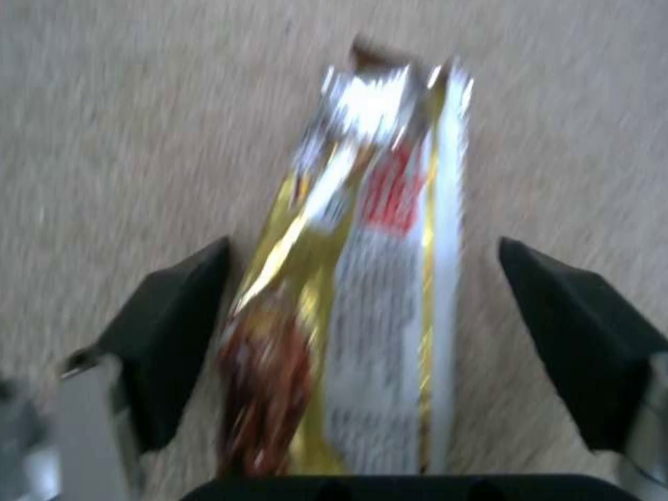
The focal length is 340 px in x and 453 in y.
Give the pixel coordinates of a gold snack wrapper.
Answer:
[348,292]

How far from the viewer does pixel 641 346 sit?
2.96 inches

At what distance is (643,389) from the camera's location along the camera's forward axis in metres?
0.07

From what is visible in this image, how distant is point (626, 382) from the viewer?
75 millimetres

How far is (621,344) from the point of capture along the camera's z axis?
0.251 ft
